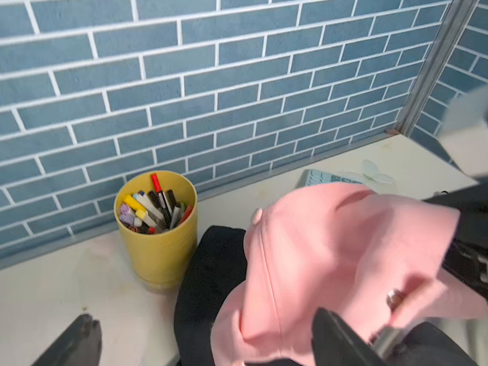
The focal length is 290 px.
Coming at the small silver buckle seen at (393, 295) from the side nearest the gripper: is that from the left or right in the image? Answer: left
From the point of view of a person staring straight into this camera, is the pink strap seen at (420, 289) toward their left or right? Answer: left
